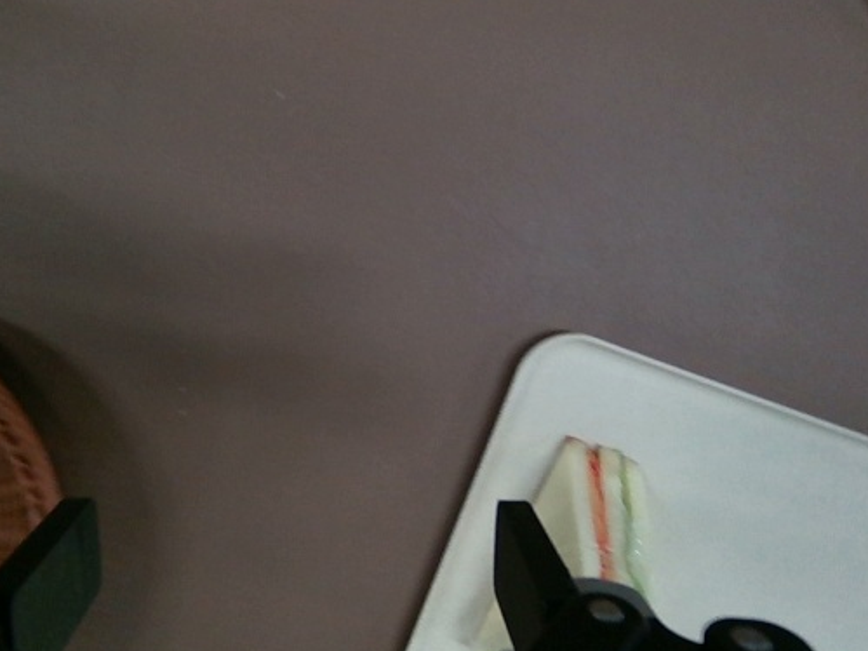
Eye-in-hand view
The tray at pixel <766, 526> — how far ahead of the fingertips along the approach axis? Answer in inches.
That'd be 8.6 inches.
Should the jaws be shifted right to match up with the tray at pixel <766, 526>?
yes
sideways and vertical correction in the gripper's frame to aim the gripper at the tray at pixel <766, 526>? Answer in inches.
Move the gripper 10.3 inches right and 5.0 inches down.
